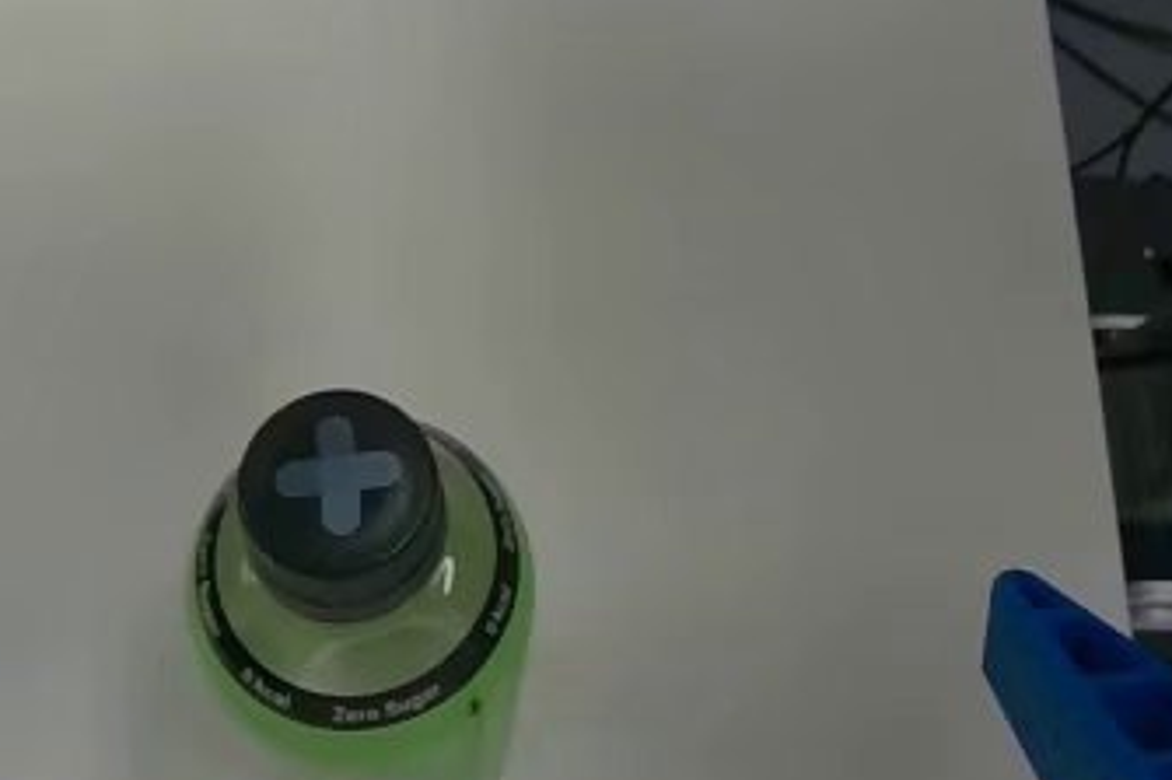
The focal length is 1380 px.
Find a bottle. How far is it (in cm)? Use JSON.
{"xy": [362, 620], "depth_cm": 21.1}
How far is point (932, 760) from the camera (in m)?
0.377
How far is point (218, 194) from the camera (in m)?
0.468
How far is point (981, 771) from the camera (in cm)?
37.6
